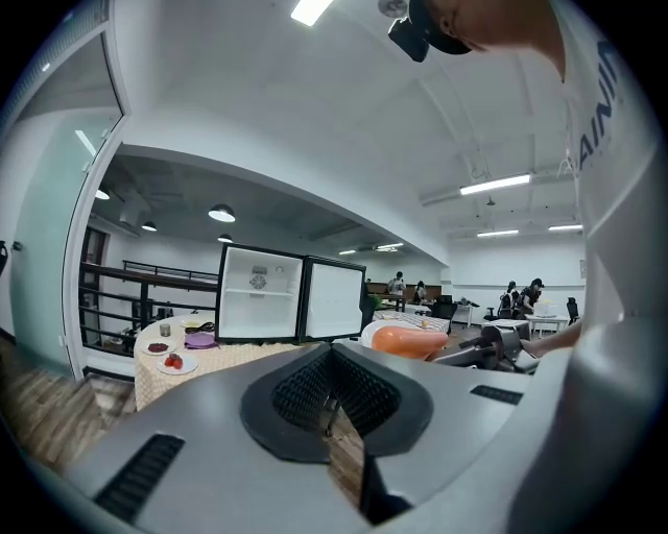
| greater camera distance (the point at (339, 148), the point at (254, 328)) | The point at (339, 148) |
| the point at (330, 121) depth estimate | 1.77 m |
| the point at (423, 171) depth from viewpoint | 2.53 m |
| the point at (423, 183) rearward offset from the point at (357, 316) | 1.98 m |
